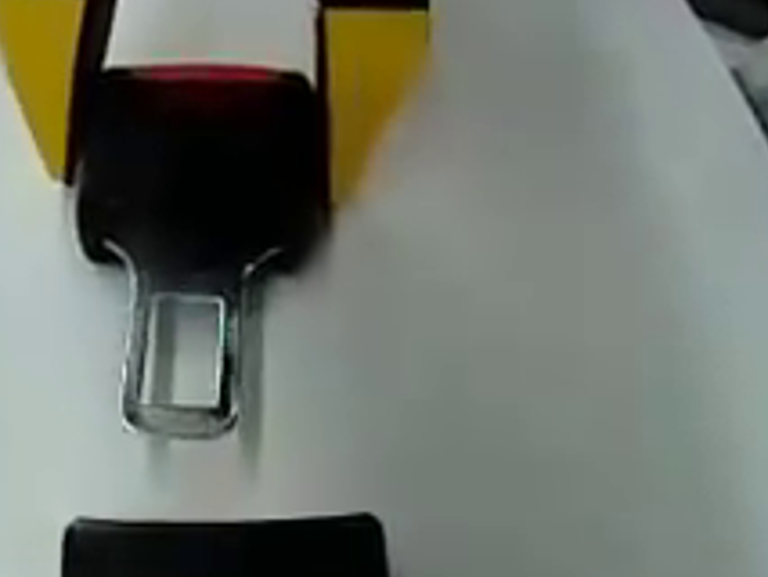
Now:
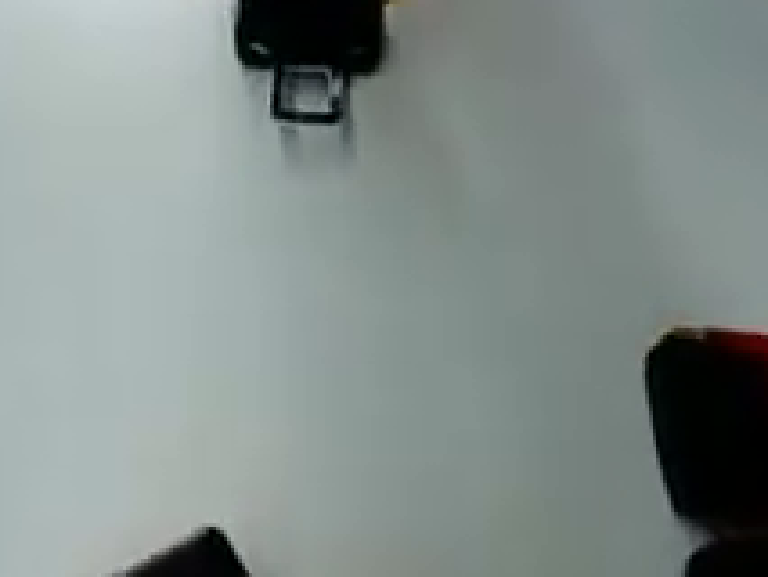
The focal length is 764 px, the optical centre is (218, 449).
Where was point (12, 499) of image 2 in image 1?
out of view
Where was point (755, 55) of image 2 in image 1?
out of view
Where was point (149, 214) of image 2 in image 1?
out of view
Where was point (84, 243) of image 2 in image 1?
out of view
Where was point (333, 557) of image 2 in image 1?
out of view
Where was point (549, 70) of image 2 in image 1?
out of view
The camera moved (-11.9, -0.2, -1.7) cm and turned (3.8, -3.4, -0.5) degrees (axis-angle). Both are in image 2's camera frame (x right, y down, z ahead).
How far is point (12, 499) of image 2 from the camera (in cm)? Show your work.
Match in image 1: out of view, so can't triangulate
Depth ≈ 17.5 cm
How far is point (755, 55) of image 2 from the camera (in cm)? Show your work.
Match in image 1: out of view, so can't triangulate
Depth ≈ 24.3 cm
